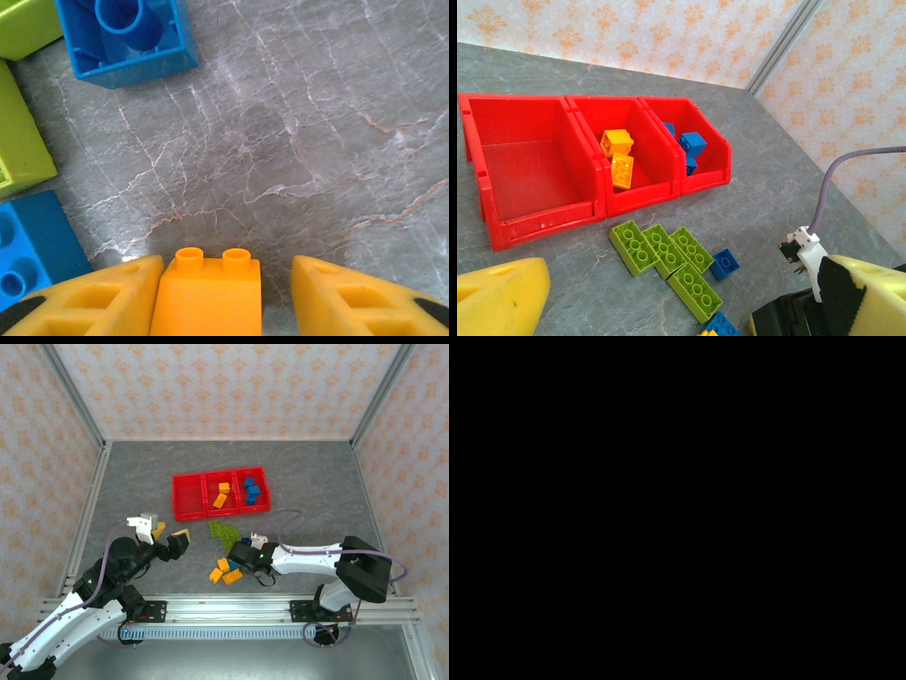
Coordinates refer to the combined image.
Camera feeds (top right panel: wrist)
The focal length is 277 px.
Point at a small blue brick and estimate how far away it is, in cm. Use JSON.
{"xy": [724, 264], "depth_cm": 38.5}
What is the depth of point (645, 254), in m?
0.34
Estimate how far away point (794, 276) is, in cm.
44.4
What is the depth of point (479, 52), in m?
0.50
